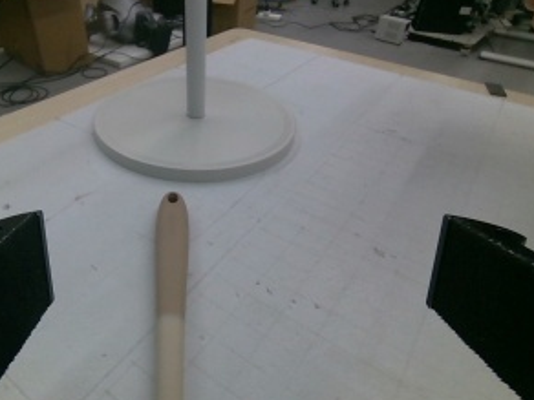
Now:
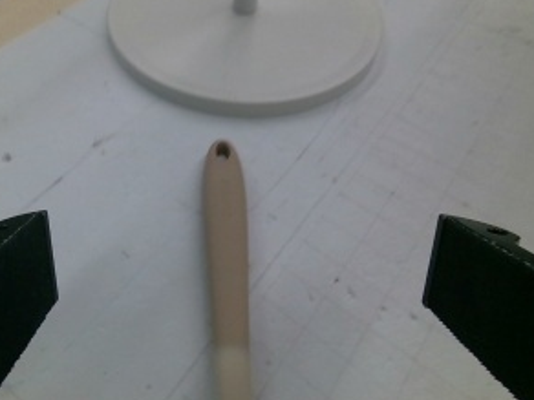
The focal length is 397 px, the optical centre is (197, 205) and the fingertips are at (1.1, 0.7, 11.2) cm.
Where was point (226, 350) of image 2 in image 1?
[165, 317]
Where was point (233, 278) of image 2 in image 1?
[174, 273]
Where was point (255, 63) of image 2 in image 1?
[201, 146]
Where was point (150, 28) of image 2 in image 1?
[125, 126]
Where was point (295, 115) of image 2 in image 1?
[231, 181]
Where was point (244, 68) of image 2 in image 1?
[192, 149]
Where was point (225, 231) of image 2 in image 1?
[170, 244]
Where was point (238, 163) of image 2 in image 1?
[184, 207]
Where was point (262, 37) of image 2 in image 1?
[208, 131]
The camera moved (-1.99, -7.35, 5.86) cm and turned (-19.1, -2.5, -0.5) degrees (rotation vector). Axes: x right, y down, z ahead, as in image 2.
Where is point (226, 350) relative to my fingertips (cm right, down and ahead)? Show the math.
In image 1: (165, 317)
Lens distortion: small
With the camera's turn undone = (165, 317) rotated by (19.1, 2.5, 0.5) degrees = (183, 181)
Disparity in y = 181 − 350 = -169 px
Pixels from centre = 181 − 205 = -24 px
Depth = (focal length × move down − pixels from centre × move ahead) ÷ disparity = (397 × (-7.35) − (-24) × 5.86) ÷ (-169) = (-2917.95 − (-140.64)) ÷ (-169) = -2777.31 ÷ (-169) = 16.4 cm
Right of the camera = (x − centre x) × depth ÷ focal length = (226 − 197) × 16.4 ÷ 397 = 1.2 cm
Down from the camera = (y − centre y) × depth ÷ focal length = (350 − 205) × 16.4 ÷ 397 = 6.0 cm
Offset = (right, down, depth) − fingertips = (1.2, 6.0, 16.4) − (1.1, 0.7, 11.2) = (0.1, 5.3, 5.2) cm
Would the fingertips close on that exact spot? no
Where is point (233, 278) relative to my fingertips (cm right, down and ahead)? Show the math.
In image 1: (174, 273)
Lens distortion: small
With the camera's turn undone = (174, 273) rotated by (19.1, 2.5, 0.5) degrees = (192, 139)
Disparity in y = 139 − 278 = -139 px
Pixels from centre = 139 − 205 = -66 px
Depth = (focal length × move down − pixels from centre × move ahead) ÷ disparity = (397 × (-7.35) − (-66) × 5.86) ÷ (-139) = (-2917.95 − (-386.76)) ÷ (-139) = -2531.19 ÷ (-139) = 18.2 cm
Right of the camera = (x − centre x) × depth ÷ focal length = (233 − 197) × 18.2 ÷ 397 = 1.7 cm
Down from the camera = (y − centre y) × depth ÷ focal length = (278 − 205) × 18.2 ÷ 397 = 3.3 cm
Offset = (right, down, depth) − fingertips = (1.7, 3.3, 18.2) − (1.1, 0.7, 11.2) = (0.6, 2.6, 7.0) cm
Would the fingertips close on that exact spot? no
